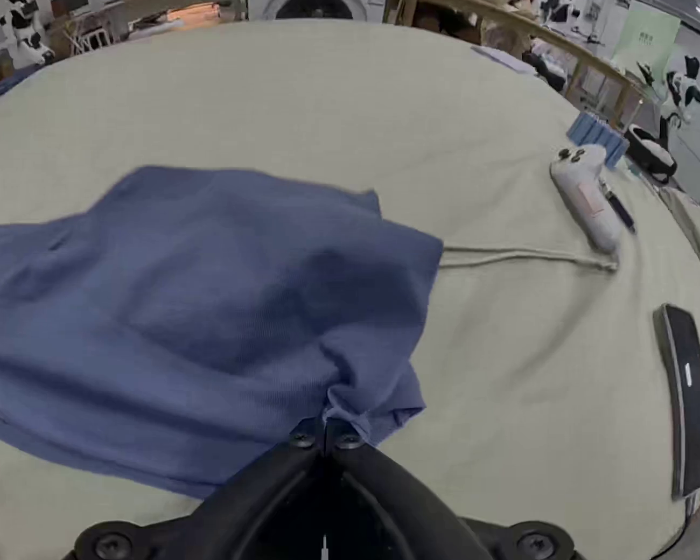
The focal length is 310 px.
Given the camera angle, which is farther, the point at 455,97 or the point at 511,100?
the point at 511,100

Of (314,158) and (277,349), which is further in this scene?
(314,158)

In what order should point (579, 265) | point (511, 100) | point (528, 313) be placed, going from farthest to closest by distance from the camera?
point (511, 100) → point (579, 265) → point (528, 313)

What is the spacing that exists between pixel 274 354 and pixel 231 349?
0.062 feet

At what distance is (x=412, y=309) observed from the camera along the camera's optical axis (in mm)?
138

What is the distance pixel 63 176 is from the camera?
0.183m

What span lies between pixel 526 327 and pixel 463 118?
0.858 feet

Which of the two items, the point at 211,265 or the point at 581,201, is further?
the point at 581,201

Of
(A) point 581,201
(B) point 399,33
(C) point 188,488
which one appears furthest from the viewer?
(B) point 399,33

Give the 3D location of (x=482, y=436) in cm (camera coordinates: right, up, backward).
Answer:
(6.1, -7.0, -11.9)

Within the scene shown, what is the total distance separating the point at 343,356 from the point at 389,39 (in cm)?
73.1

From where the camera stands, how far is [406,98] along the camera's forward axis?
0.317 meters

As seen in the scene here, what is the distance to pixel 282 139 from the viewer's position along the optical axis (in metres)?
0.228

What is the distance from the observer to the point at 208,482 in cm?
8.8

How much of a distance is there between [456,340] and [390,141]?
0.588 ft

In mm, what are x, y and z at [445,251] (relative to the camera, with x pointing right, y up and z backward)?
(57, 17, -177)

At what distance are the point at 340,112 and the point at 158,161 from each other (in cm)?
17.2

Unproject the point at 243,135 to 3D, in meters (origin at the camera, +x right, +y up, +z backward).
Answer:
(-0.087, 0.121, -0.227)

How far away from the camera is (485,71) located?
50.5cm

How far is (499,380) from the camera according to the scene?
0.135 m

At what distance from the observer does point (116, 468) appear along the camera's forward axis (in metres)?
0.083

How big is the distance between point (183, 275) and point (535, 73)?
104.3 centimetres

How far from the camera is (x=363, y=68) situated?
0.374 meters
